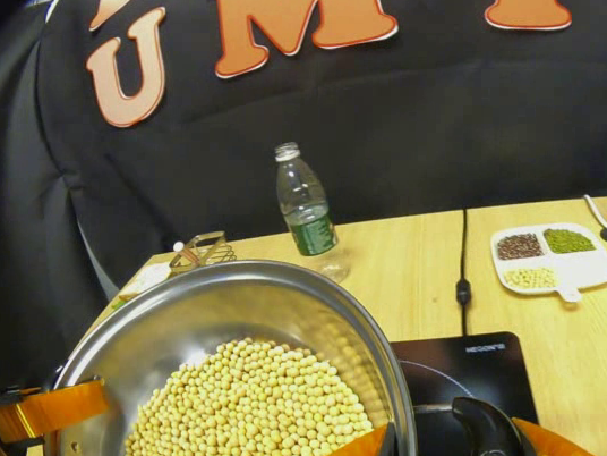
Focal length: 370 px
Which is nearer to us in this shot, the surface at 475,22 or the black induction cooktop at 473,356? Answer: Depth-wise, of the surface at 475,22 and the black induction cooktop at 473,356, the nearer is the black induction cooktop at 473,356.
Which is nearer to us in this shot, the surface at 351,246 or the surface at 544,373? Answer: Depth-wise, of the surface at 351,246 and the surface at 544,373, the nearer is the surface at 544,373.
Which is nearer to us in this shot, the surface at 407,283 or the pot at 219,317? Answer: Depth-wise, of the surface at 407,283 and the pot at 219,317, the nearer is the pot at 219,317.
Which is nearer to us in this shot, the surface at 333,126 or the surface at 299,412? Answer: Depth-wise, of the surface at 333,126 and the surface at 299,412, the nearer is the surface at 299,412.
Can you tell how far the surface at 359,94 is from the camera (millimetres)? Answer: The distance between the lens and the surface at 359,94 is 634 millimeters.
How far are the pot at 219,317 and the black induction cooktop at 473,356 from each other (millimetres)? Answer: From the pot at 219,317 to the black induction cooktop at 473,356 it is 211 millimeters.
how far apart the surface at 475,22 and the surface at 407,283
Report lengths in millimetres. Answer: In the real scene, the surface at 475,22 and the surface at 407,283 are separated by 516 millimeters, point to point.
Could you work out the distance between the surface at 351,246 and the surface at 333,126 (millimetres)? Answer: The direct distance between the surface at 351,246 and the surface at 333,126 works out to 266 millimeters.
